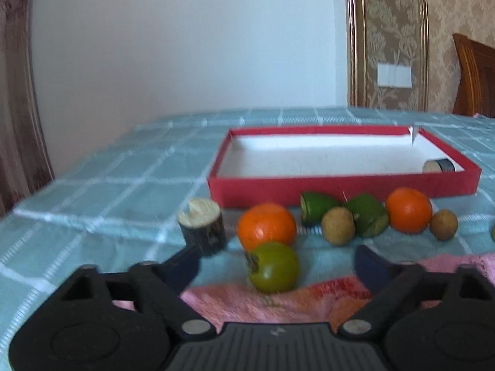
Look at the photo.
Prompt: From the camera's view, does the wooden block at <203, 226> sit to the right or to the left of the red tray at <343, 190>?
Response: left

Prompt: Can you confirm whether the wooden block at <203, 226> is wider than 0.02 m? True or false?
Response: True.

